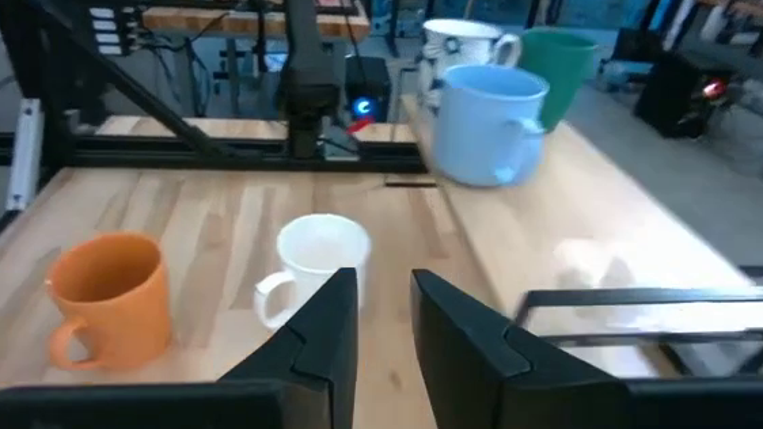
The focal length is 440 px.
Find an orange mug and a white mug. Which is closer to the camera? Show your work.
Orange mug: at (107, 274), depth ~ 39.3 cm
White mug: at (464, 42), depth ~ 43.3 cm
Comparison: 39.3 < 43.3
Answer: orange mug
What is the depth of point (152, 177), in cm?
65.2
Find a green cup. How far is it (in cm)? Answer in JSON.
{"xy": [558, 56], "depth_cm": 45.2}
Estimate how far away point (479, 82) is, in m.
0.401
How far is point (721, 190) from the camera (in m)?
2.476
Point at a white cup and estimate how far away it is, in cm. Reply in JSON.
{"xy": [322, 242], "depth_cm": 45.6}
